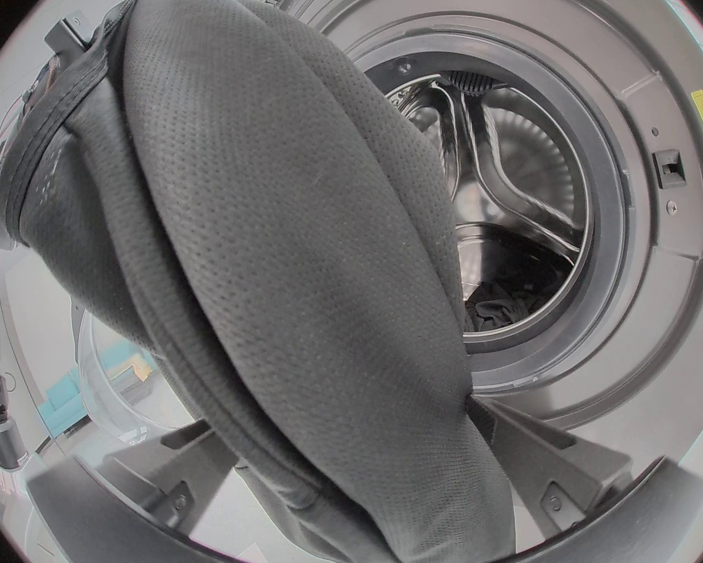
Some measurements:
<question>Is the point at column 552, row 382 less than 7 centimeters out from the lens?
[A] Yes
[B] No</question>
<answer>B</answer>
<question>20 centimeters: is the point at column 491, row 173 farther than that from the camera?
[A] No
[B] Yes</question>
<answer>B</answer>
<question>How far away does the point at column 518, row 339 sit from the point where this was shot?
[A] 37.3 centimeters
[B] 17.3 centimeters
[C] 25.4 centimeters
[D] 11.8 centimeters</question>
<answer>B</answer>
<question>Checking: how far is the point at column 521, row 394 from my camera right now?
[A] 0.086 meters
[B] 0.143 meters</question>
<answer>B</answer>
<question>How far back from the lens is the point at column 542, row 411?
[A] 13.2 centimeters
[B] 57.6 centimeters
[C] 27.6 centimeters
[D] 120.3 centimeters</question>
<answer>A</answer>
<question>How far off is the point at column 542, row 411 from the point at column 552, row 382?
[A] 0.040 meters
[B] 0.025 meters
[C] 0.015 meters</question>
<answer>A</answer>
